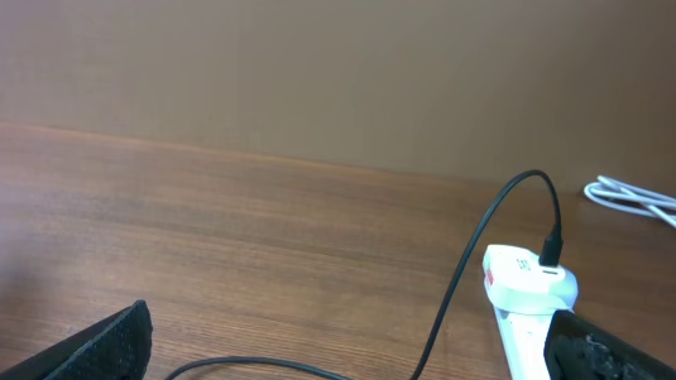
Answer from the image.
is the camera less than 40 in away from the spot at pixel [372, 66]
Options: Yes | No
Yes

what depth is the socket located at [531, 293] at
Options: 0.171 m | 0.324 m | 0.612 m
0.324 m

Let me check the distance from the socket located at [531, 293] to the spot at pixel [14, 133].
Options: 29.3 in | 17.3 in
29.3 in

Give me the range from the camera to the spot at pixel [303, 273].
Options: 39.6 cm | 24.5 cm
39.6 cm

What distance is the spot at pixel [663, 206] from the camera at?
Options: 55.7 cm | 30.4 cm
55.7 cm

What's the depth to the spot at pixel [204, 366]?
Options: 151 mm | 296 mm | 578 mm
296 mm

